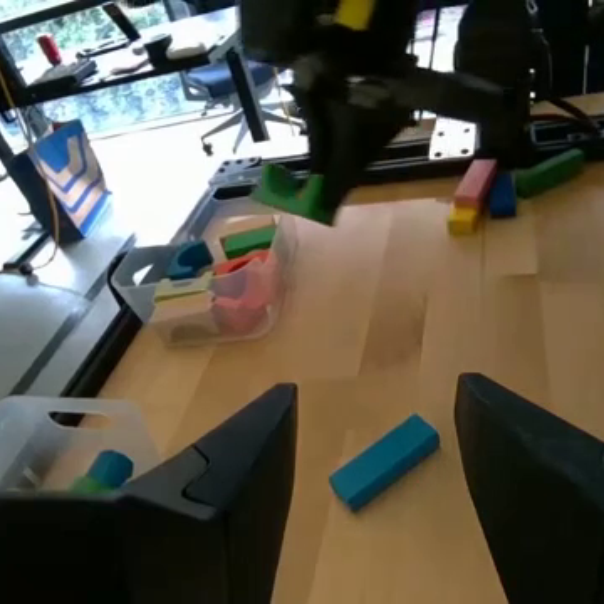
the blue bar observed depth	353 mm
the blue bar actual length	77 mm
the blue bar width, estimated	26 mm
